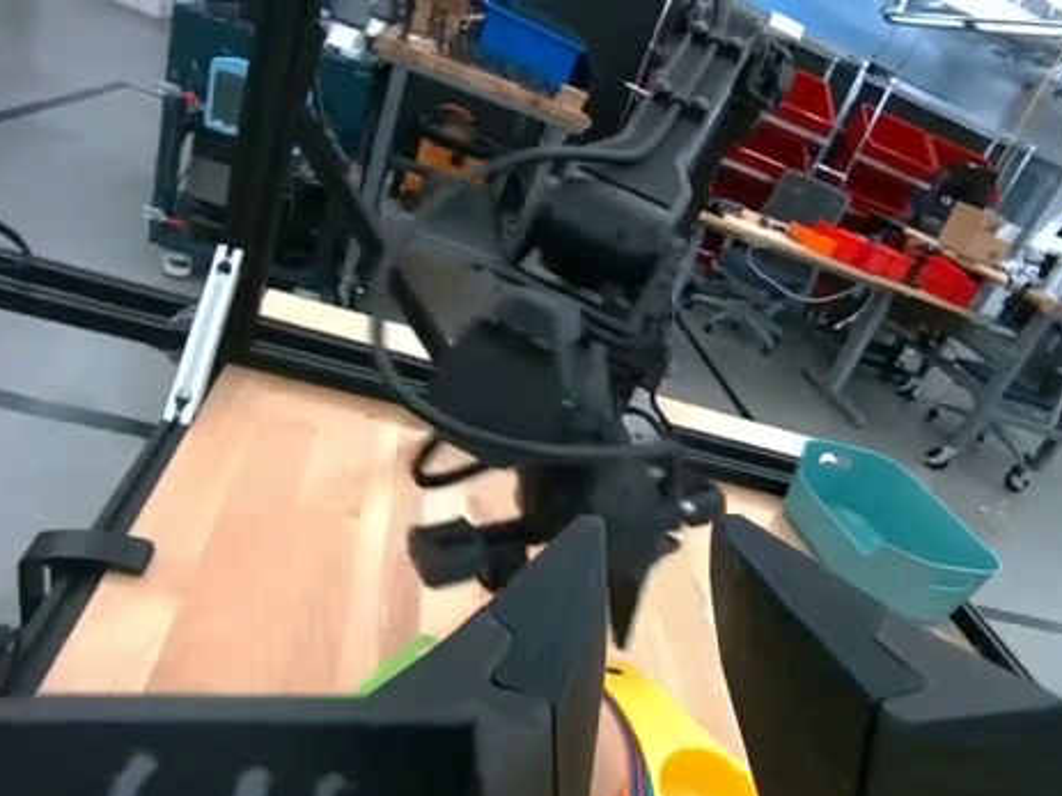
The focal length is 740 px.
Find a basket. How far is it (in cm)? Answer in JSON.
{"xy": [934, 576], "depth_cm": 64.8}
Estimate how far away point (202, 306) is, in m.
0.584
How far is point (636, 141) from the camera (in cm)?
39.8
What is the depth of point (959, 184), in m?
4.024
